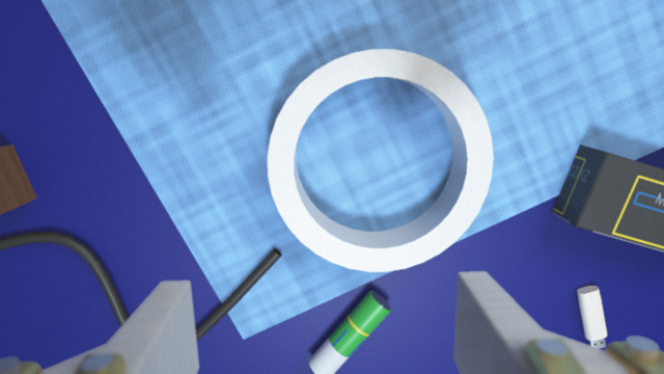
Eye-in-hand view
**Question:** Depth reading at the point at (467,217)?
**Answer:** 21.5 cm

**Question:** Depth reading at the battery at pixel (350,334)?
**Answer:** 23.9 cm

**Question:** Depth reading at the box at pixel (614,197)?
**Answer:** 21.4 cm

